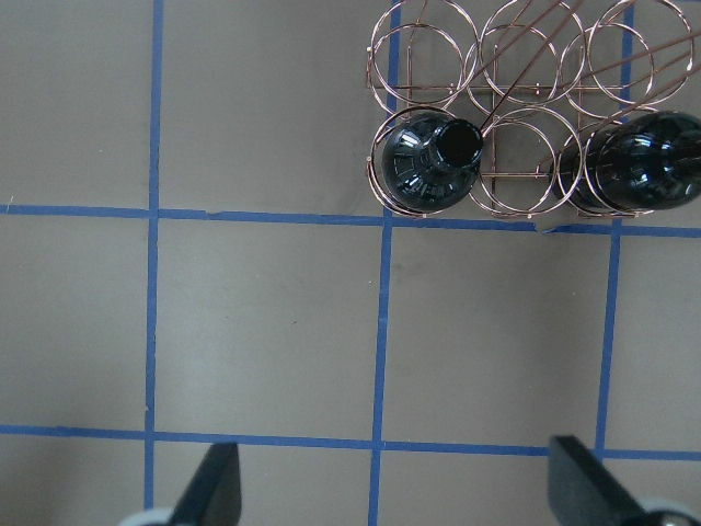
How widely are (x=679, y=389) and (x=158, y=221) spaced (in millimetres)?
580

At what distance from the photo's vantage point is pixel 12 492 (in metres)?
0.55

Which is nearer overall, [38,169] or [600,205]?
[600,205]

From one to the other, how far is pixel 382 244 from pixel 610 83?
28.6 centimetres

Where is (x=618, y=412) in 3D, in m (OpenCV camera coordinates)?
(0.279, 0.163, 0.538)

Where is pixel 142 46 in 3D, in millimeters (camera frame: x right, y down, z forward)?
(-220, -219, 519)

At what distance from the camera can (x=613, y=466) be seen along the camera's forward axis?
543 millimetres

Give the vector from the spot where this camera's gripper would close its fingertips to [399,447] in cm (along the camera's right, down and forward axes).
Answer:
(3.5, 14.2, 38.5)

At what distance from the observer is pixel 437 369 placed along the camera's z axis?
538 millimetres

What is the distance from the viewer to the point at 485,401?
54.0cm

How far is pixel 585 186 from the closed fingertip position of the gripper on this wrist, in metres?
0.35

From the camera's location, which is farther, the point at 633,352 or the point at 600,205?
the point at 633,352

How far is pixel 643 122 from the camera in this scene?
0.37 metres

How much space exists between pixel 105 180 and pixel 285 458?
0.35 meters

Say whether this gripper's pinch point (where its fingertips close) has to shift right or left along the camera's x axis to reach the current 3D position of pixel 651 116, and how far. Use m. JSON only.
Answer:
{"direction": "right", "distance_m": 0.205}

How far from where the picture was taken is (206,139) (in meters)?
0.53

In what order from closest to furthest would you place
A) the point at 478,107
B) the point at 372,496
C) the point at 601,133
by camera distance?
the point at 601,133 < the point at 478,107 < the point at 372,496

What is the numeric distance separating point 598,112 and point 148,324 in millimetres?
521

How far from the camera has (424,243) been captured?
52.9cm

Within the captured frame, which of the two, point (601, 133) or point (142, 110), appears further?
point (142, 110)

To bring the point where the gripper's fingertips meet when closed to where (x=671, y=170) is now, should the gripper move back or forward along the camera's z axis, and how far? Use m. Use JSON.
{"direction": "forward", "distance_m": 0.182}

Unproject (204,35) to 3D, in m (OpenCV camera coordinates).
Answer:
(-0.157, -0.230, 0.518)

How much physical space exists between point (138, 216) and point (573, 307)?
466 mm

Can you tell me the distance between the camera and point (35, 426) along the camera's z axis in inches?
21.55

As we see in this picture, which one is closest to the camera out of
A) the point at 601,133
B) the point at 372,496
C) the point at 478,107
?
the point at 601,133

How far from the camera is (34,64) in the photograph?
521 mm

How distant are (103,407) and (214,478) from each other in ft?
1.63
